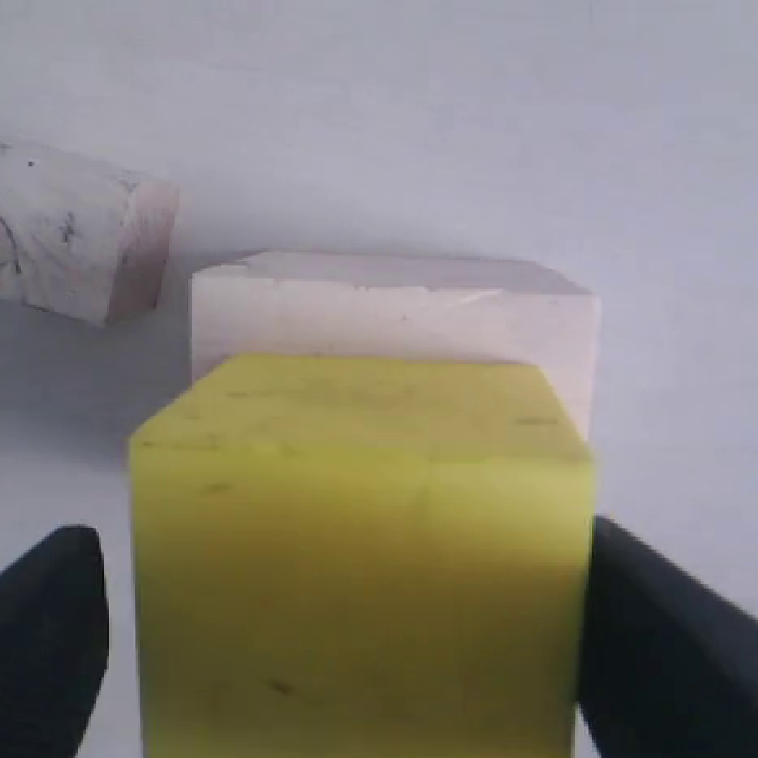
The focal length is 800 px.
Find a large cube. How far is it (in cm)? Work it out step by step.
Pixel: (362, 531)
Edges: (137, 567), (586, 567)
Span in the image = 586 - 137 = 449 px
True span ~ 5.6 cm
Depth = focal length * true span / span in the image = 800 * 5.6 / 449 = 10.0 cm
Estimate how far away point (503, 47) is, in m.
0.220
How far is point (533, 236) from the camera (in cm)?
22.9
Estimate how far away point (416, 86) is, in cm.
22.6
